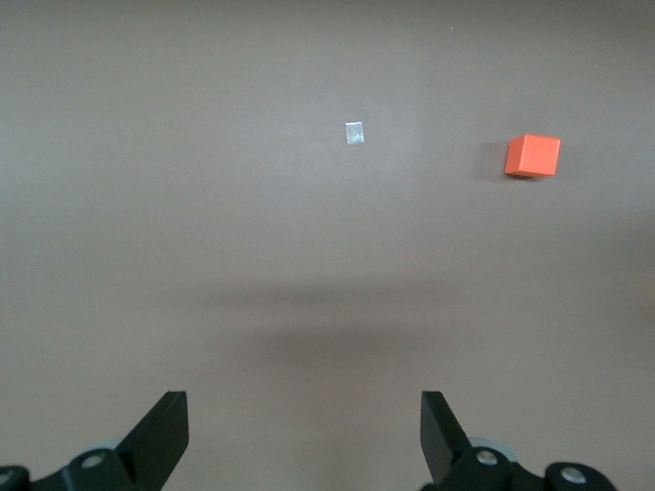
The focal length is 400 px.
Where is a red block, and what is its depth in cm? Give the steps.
Location: (533, 153)
Endpoints: (507, 152), (557, 159)
Size in pixels = sqrt((557 - 507)^2 + (159 - 152)^2) = 50 px
Physical size: about 6.4 cm
Distance = focal length * physical size / size in pixels = 400 * 6.4 / 50 = 51.2 cm
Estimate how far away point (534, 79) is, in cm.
55.5
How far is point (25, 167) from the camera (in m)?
0.576
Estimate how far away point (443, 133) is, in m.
0.566
